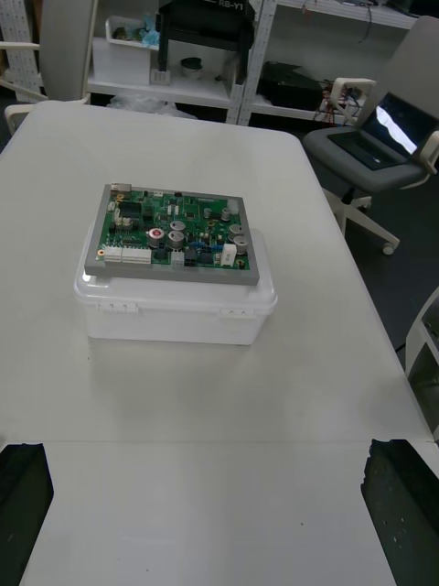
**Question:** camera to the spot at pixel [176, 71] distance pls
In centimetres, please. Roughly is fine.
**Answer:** 263

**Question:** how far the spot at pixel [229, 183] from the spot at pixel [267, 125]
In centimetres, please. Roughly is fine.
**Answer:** 219

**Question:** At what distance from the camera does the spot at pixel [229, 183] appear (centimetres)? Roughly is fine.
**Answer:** 82

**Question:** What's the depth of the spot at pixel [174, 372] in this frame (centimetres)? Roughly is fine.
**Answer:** 48

